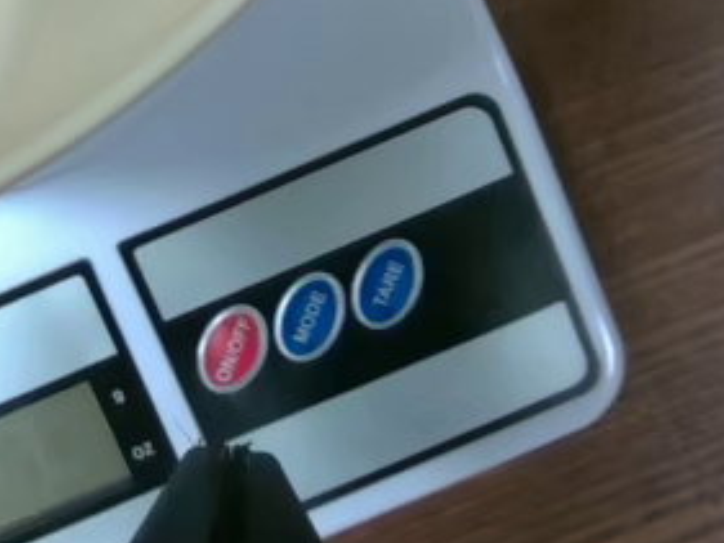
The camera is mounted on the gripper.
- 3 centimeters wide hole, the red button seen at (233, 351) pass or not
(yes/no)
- Yes.
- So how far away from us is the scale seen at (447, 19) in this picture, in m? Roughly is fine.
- Roughly 0.14 meters.
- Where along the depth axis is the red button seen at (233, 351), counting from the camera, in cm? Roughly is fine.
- Roughly 14 centimeters.
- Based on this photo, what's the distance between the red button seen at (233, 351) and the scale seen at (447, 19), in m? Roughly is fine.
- Roughly 0.07 meters.
